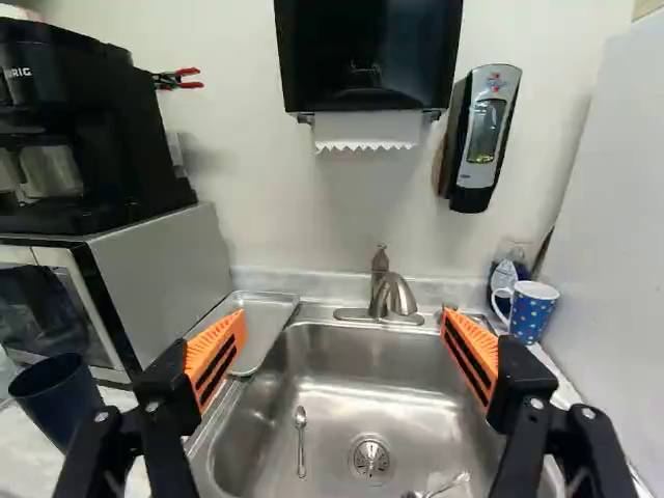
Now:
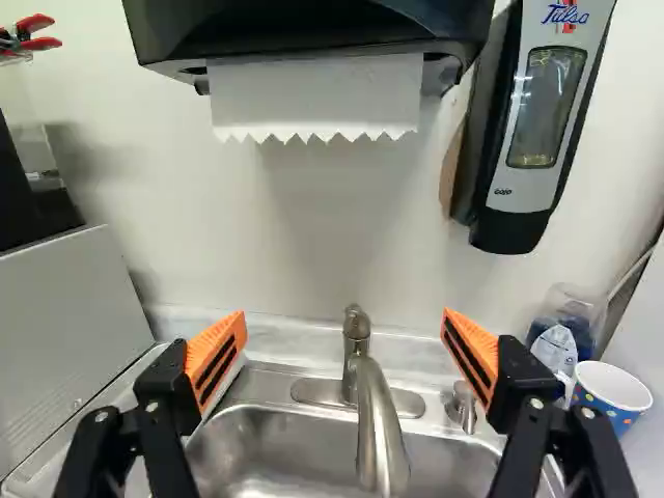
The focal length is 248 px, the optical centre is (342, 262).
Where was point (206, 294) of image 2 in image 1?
[269, 254]
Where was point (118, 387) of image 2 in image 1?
[216, 313]
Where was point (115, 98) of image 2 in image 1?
[221, 117]
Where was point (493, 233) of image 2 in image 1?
[461, 200]
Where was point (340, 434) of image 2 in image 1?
[369, 337]
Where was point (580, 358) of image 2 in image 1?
[519, 279]
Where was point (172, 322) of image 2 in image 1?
[243, 277]
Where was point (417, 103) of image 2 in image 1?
[419, 131]
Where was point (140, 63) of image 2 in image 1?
[288, 111]
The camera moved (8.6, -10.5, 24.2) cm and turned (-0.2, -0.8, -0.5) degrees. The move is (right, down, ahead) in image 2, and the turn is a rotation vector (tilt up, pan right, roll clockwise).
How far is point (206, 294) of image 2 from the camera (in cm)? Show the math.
Match in image 1: (269, 254)
Lens distortion: small
Corrected for the turn = (269, 254) rotated by (0.2, 0.8, 0.5) degrees = (273, 253)
Shift in x = 273 - 206 = 67 px
Pixels from centre = 273 - 342 = -69 px
Depth = (focal length * move right - pixels from centre * move ahead) / shift = (248 * 8.6 - (-69) * 24.2) / 67 = (2132.8 - (-1669.8)) / 67 = 3802.6 / 67 = 56.8 cm
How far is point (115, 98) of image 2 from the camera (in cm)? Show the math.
Match in image 1: (221, 117)
Lens distortion: too large to triangulate
Estimated depth: about 42.5 cm
